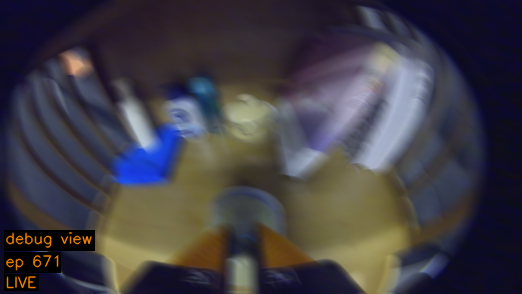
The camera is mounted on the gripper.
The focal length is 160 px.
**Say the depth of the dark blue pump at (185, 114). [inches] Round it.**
Somewhere near 11 in.

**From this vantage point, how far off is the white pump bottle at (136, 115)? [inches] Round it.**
The depth is 10 in.

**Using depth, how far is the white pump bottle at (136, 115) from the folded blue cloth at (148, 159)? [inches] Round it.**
Around 4 in.

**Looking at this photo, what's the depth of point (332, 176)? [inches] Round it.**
Roughly 9 in.

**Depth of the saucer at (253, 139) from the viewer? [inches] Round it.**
That's 11 in.

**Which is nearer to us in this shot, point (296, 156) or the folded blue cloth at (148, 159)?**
Point (296, 156) is nearer the lens.

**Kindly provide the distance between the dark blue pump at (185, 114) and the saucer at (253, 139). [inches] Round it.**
Roughly 5 in in a straight line.

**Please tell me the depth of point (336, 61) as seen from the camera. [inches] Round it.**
It's roughly 6 in from the lens.

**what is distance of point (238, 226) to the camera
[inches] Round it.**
Depth: 5 in.

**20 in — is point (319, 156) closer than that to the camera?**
yes

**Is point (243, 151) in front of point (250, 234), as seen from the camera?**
no

